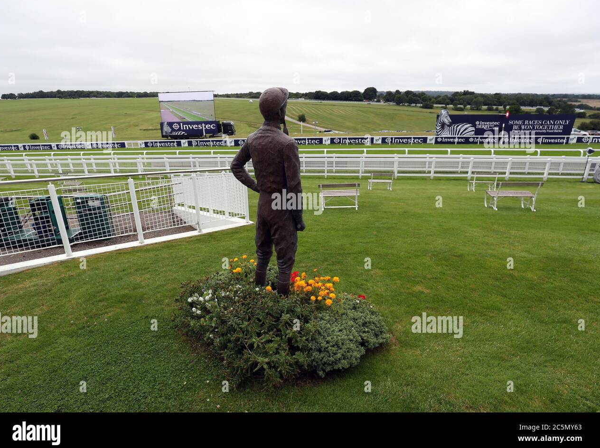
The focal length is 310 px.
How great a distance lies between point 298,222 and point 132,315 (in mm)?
3003

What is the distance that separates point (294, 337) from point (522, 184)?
9980 millimetres

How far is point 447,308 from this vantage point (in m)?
4.88

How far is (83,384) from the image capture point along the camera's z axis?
344cm

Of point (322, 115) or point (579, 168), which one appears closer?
point (579, 168)

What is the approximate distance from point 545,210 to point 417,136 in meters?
27.0

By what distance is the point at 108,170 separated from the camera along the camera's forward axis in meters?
19.7

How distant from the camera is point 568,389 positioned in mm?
3390

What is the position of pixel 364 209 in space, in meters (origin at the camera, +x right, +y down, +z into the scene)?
(2.22, -0.51, 10.59)

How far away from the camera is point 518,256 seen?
665 cm

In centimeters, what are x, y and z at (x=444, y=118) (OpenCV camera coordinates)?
(1744, -1277, 3755)

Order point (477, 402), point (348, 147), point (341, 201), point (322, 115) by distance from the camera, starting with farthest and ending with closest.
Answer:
point (322, 115)
point (348, 147)
point (341, 201)
point (477, 402)

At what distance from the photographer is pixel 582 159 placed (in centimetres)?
1488

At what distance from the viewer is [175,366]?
372 centimetres

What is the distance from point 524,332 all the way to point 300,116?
197ft

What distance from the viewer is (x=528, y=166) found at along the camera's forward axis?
15.8 m

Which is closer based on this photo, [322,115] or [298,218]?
[298,218]

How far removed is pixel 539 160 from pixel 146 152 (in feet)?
96.6

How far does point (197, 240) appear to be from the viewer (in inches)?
305

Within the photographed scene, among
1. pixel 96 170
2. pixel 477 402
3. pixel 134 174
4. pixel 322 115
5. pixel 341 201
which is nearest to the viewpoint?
pixel 477 402

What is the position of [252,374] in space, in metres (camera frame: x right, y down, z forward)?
(-0.55, 1.73, 3.53)

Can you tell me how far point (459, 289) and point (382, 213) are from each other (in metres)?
4.86
